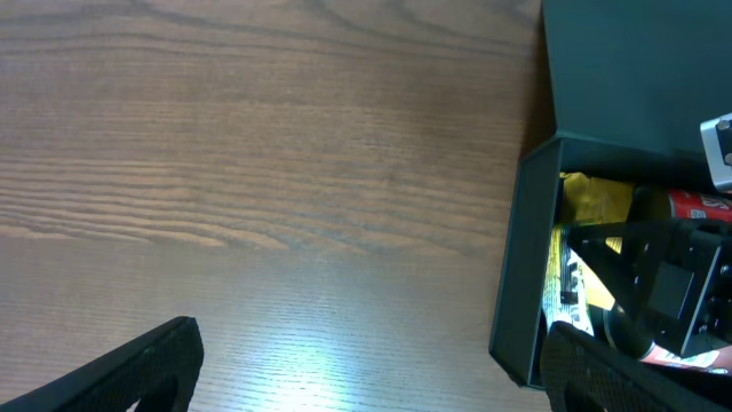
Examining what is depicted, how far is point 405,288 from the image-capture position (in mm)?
344

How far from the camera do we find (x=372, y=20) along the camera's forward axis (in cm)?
37.3

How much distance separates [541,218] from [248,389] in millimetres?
297

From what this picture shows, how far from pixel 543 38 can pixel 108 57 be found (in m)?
0.44

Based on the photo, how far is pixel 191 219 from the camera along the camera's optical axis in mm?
360

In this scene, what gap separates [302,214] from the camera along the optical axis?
13.99 inches

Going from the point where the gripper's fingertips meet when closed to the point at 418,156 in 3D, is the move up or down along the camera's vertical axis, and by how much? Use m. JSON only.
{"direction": "up", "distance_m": 0.082}

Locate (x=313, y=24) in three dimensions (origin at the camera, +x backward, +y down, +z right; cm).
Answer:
(-37.5, -18.4, -5.6)

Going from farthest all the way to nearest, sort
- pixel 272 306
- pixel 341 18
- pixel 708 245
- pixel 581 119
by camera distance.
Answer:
pixel 341 18 > pixel 272 306 > pixel 581 119 > pixel 708 245

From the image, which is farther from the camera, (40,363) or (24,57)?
(24,57)

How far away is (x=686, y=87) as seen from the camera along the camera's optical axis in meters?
0.30

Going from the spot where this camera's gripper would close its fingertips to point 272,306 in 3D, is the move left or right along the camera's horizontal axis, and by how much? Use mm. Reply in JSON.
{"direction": "left", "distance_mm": 89}

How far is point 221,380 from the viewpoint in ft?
1.13

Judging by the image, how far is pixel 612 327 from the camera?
1.044 ft

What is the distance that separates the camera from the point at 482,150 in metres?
0.35

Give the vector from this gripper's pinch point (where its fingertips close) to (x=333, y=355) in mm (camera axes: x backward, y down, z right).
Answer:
(-245, 103, -32)

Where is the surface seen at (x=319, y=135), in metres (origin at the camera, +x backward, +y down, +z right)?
(-0.363, -0.069, -0.048)

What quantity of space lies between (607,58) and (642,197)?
12.1 centimetres

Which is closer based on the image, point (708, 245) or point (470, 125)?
point (708, 245)

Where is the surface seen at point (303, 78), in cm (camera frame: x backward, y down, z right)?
(-37.0, -12.8, -6.5)

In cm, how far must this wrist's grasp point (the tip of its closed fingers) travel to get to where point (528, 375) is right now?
20.9

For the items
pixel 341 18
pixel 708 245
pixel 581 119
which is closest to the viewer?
pixel 708 245

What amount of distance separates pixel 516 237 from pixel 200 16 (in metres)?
0.38

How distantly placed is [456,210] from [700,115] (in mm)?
200

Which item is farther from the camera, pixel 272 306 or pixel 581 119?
pixel 272 306

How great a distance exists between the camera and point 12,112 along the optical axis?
382 mm

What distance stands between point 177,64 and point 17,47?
0.577 feet
